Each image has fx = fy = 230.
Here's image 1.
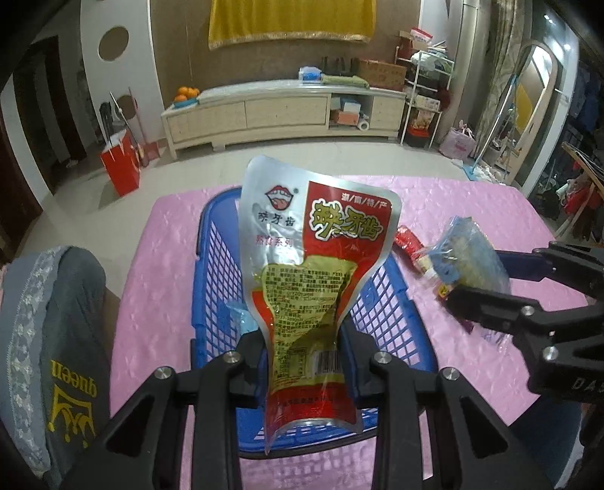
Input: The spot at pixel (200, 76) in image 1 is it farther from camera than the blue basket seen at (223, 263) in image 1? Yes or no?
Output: yes
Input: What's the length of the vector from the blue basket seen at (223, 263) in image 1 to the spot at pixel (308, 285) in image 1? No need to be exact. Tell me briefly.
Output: About 17 centimetres apart.
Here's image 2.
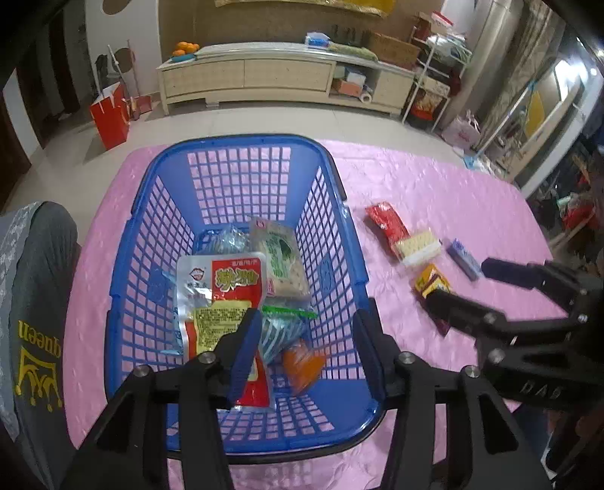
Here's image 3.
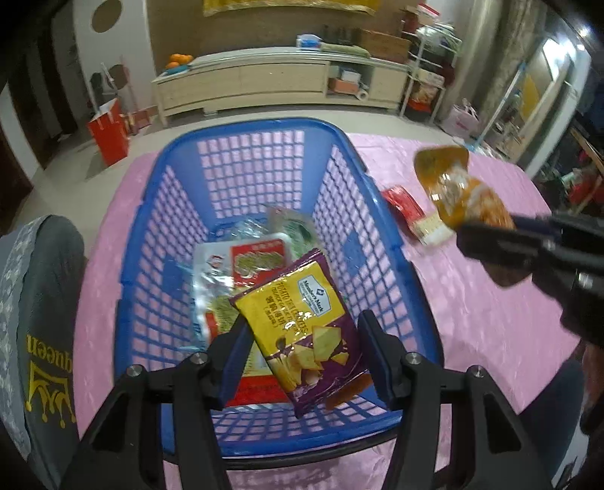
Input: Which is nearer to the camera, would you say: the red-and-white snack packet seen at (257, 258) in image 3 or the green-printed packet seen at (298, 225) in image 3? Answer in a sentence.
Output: The red-and-white snack packet is nearer.
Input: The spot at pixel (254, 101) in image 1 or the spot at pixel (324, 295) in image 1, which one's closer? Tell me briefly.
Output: The spot at pixel (324, 295) in image 1.
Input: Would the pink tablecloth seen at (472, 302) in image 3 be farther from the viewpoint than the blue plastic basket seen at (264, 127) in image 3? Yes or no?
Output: yes
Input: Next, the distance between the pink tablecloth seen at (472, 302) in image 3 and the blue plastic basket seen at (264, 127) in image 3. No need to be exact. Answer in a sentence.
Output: It's about 34 centimetres.
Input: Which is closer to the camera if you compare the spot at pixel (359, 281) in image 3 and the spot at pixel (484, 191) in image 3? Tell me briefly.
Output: The spot at pixel (484, 191) in image 3, I think.
